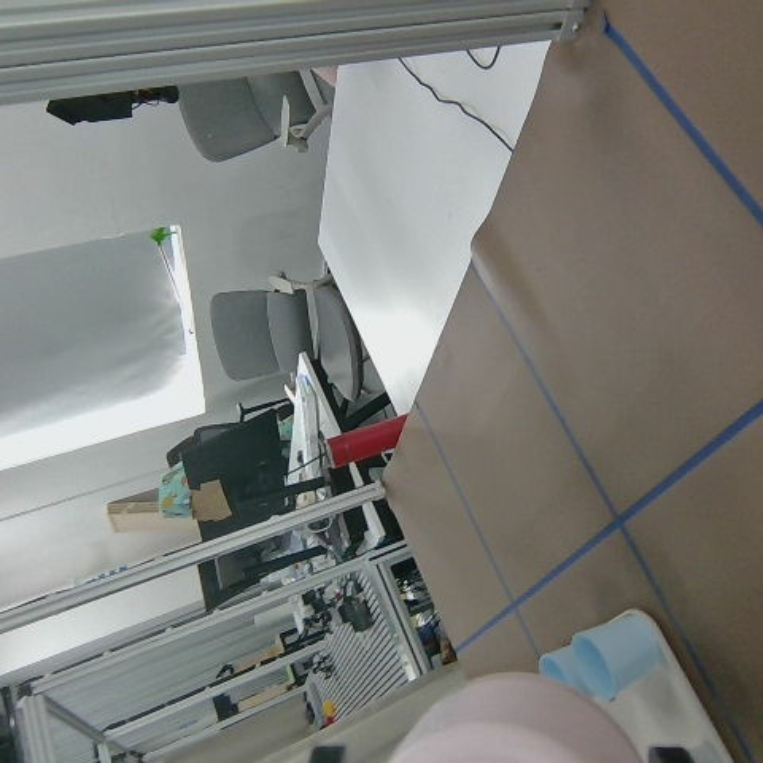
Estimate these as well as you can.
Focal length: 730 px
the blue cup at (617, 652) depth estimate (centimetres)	81.7
